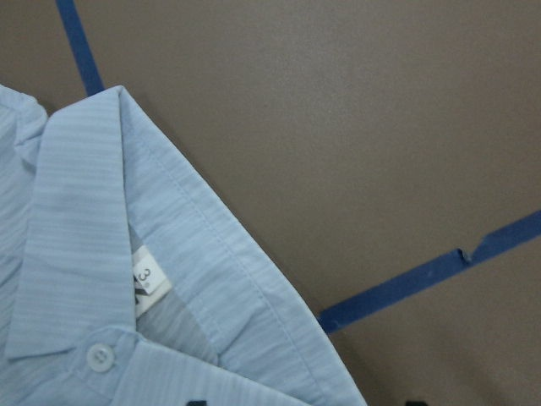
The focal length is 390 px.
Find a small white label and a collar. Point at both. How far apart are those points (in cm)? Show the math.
Small white label: pixel (150, 282), depth ≈ 17.6 cm
Collar: pixel (76, 287), depth ≈ 17.7 cm
Gap in the image plane ≈ 3.4 cm
Depth gap = 17.7 - 17.6 = 0.1 cm
Straight-line distance = √(gap in the image plane² + depth gap²) = √(3.4² + 0.1²) = 3.4 cm
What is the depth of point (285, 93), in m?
0.203
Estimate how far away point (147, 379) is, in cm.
16.4
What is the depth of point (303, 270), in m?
0.176
